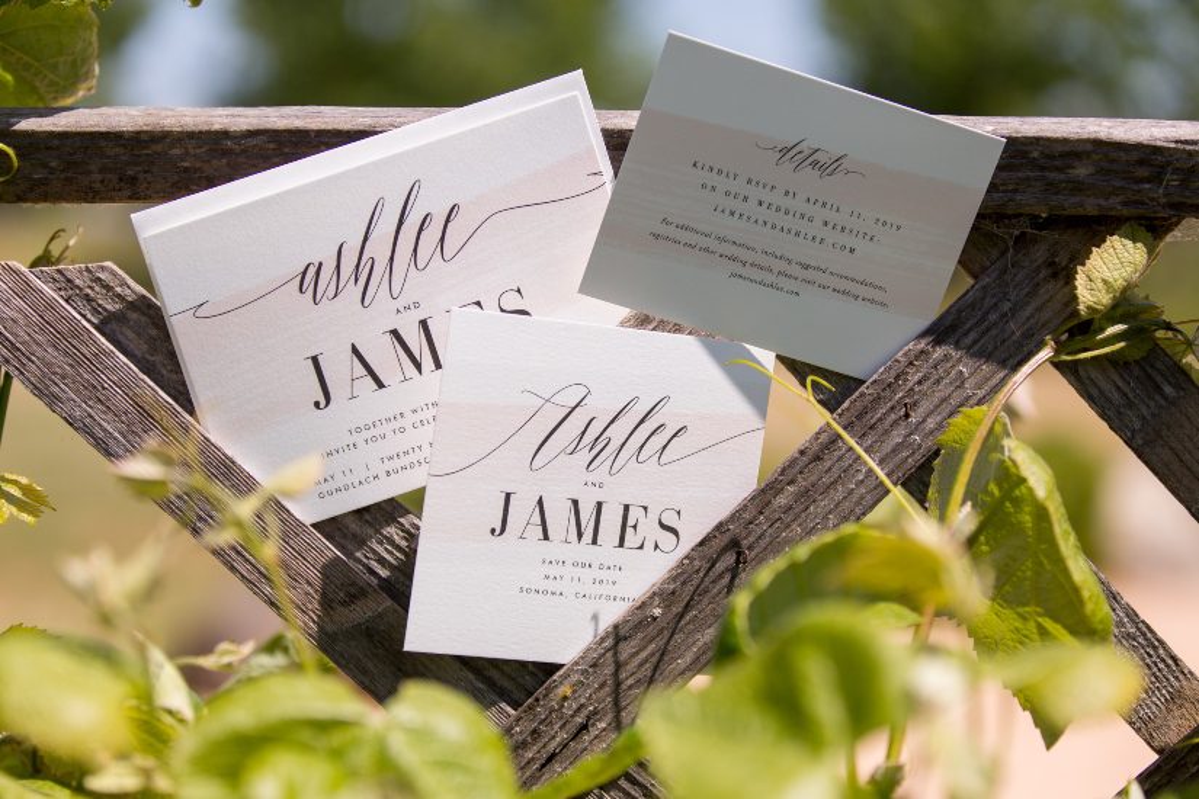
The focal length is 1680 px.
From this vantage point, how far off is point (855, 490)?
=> 657mm
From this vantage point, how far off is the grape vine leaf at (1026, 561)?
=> 535mm
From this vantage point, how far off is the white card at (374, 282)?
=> 652mm
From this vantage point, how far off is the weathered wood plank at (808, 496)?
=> 655mm
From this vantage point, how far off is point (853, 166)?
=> 642mm
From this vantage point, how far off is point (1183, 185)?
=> 638mm
